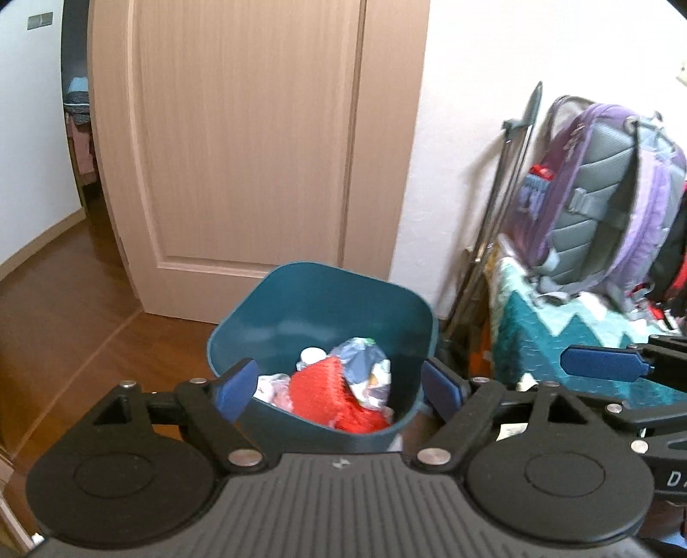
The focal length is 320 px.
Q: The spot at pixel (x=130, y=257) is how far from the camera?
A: 82.1 cm
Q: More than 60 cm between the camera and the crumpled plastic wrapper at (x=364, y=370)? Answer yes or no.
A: no
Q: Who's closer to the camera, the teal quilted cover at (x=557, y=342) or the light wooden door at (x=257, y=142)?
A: the teal quilted cover
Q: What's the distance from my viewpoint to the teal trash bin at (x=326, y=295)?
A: 48.0 cm
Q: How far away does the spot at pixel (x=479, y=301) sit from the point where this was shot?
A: 85.0 cm
